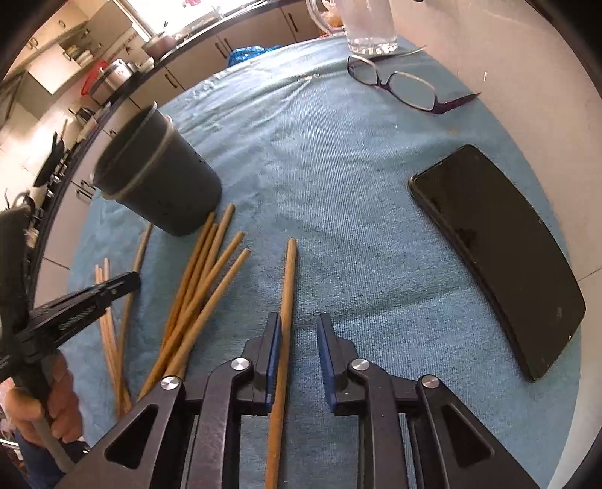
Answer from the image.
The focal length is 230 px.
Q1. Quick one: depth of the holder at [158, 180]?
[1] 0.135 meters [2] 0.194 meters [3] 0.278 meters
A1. 1

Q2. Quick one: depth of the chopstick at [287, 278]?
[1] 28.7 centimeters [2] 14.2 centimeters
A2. 2

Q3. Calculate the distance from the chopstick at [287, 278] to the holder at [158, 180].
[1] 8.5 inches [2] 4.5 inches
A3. 2

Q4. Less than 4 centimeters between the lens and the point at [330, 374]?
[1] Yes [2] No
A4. 2

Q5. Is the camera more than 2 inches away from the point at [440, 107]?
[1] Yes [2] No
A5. 1

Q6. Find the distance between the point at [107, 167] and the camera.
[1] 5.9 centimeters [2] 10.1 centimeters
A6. 2

